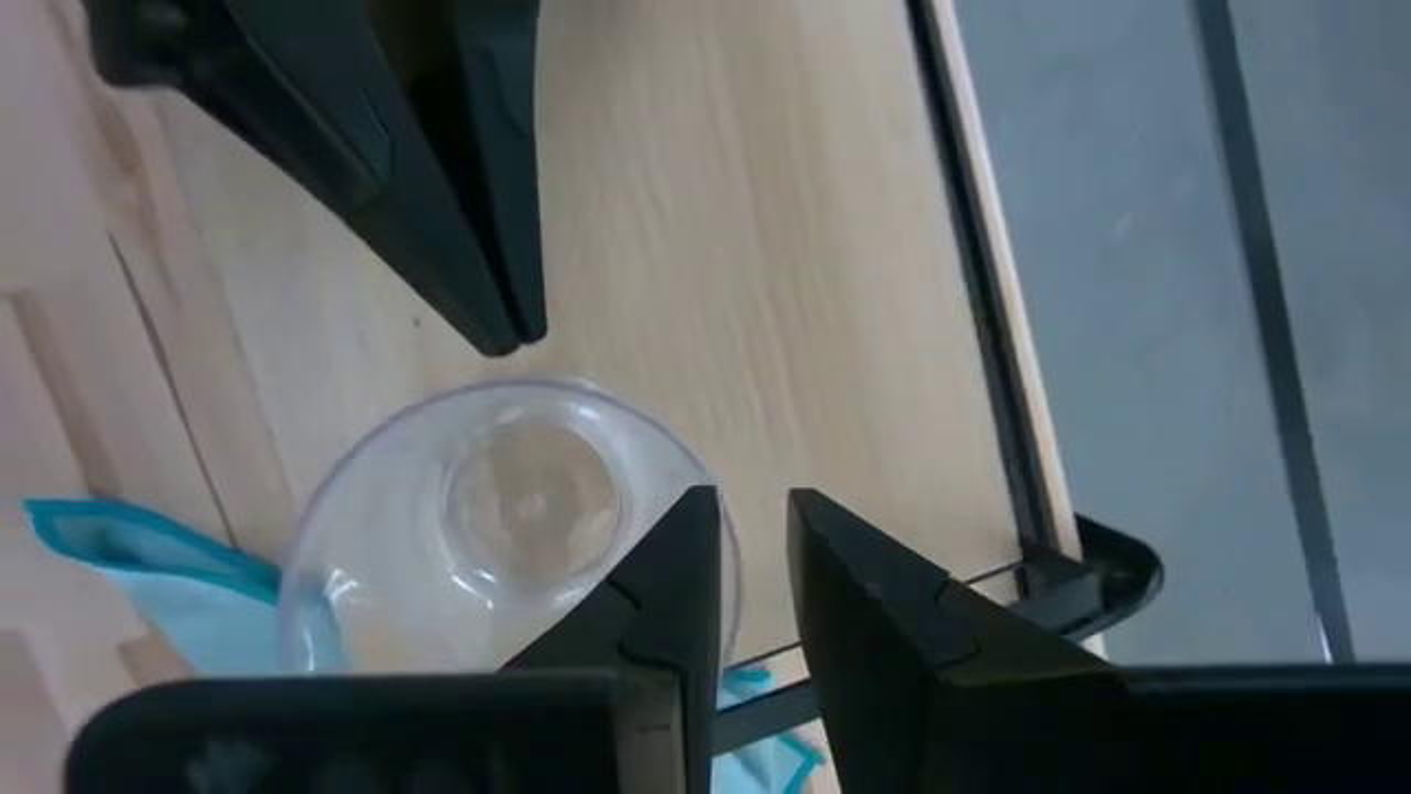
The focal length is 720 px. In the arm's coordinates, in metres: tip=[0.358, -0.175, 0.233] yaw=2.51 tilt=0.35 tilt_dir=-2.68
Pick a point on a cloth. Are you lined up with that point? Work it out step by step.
Cloth: pixel (133, 576)
Going straight down, the gripper lands at: (683, 447)
Offset right in the picture ≈ -0.210 m
Offset up in the picture ≈ -0.067 m
Picture right, in the arm's axes = (cos(yaw), sin(yaw)) = (cos(2.51), sin(2.51)) = (-0.807, 0.590)
Picture up, in the arm's axes = (-sin(yaw), cos(yaw)) = (-0.590, -0.807)
Move = offset right · picture right + offset up · picture up = -0.210 · (-0.807, 0.590) + (-0.067) · (-0.590, -0.807) = (0.209, -0.070) m
New position = tip + move = (0.358, -0.175) + (0.209, -0.070) = (0.567, -0.245) m
Distance to move = √(0.209² + (-0.070)²) = 0.220 m
Lined up (within 0.02 m)? 0.220 ≥ 0.02, so no
